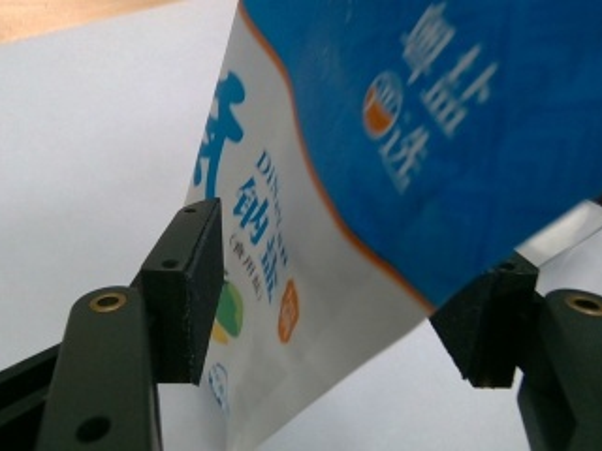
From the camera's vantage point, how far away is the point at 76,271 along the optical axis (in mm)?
186

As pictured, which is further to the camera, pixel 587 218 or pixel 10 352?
pixel 587 218

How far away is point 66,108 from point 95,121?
20mm

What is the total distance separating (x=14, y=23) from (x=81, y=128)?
151 millimetres

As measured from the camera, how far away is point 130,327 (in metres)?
0.064

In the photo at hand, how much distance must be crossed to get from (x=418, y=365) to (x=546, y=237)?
104 millimetres

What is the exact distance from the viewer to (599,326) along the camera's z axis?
67mm

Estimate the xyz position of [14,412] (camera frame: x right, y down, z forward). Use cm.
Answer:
(-4.4, 2.9, 6.0)

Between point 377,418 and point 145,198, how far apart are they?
161 mm

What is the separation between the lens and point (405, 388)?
19.7 centimetres

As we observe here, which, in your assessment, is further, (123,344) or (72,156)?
(72,156)

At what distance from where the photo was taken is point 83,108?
0.803ft

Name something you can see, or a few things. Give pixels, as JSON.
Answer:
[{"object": "bag", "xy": [405, 121]}]

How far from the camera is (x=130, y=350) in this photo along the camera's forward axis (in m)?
0.059

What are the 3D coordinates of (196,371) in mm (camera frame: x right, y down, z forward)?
(-21, 29, 79)

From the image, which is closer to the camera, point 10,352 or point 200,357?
point 200,357

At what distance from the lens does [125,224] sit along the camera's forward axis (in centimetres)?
20.7

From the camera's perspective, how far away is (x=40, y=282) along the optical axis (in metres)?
0.179
